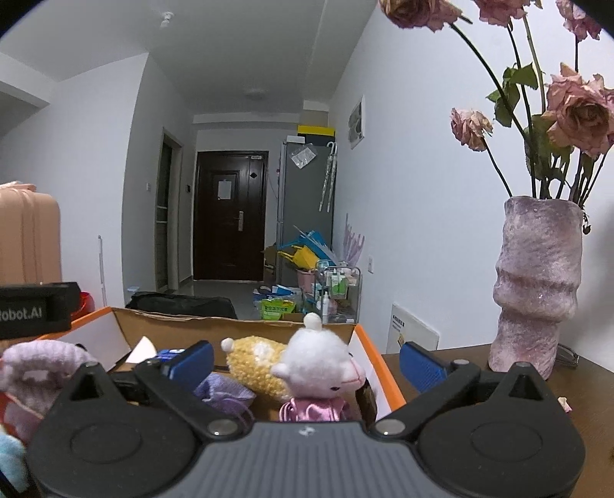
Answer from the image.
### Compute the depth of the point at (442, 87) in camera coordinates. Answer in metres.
0.79

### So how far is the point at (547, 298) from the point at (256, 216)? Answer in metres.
4.46

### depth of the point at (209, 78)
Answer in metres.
2.64

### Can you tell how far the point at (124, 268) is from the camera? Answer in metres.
2.27

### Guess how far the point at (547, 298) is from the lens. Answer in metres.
0.25

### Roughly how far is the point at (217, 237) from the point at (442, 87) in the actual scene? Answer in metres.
4.13

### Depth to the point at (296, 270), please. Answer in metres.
2.67

